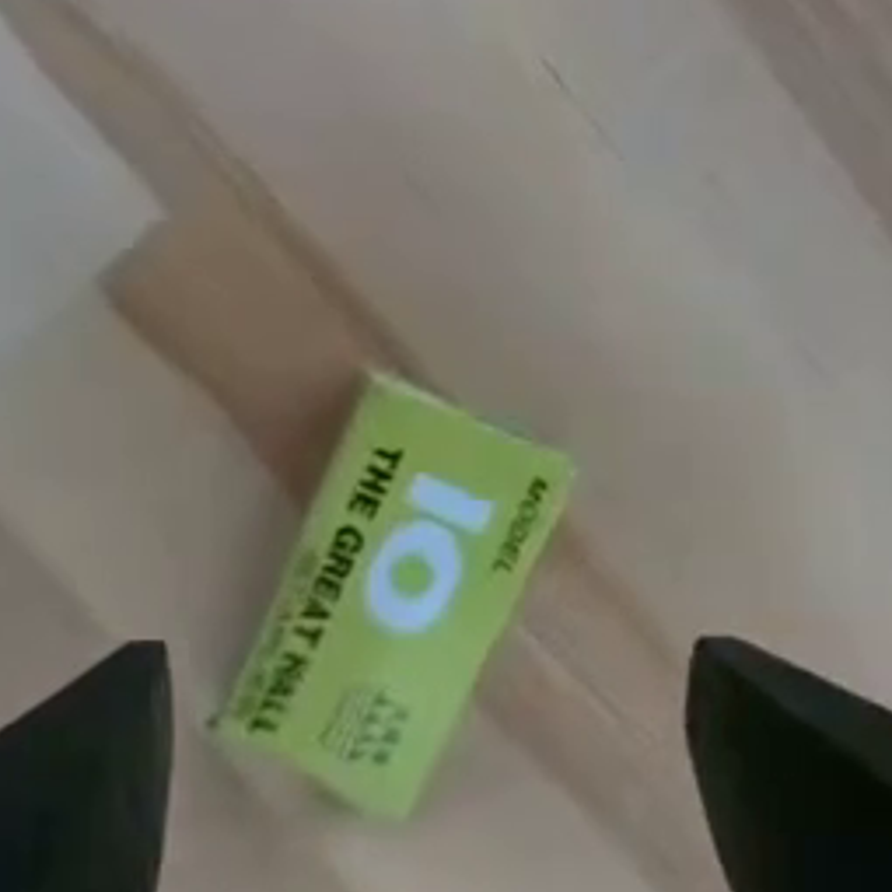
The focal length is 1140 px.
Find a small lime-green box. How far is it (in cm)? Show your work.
Location: (439, 501)
Endpoints: (313, 776), (477, 420)
Size in pixels = sqrt((477 - 313)^2 + (776 - 420)^2) = 392 px
Physical size: about 5.0 cm
Distance = focal length * physical size / size in pixels = 1140 * 5.0 / 392 = 14.5 cm
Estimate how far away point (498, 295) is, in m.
0.141
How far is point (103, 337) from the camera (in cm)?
14.3
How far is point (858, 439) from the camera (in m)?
0.144
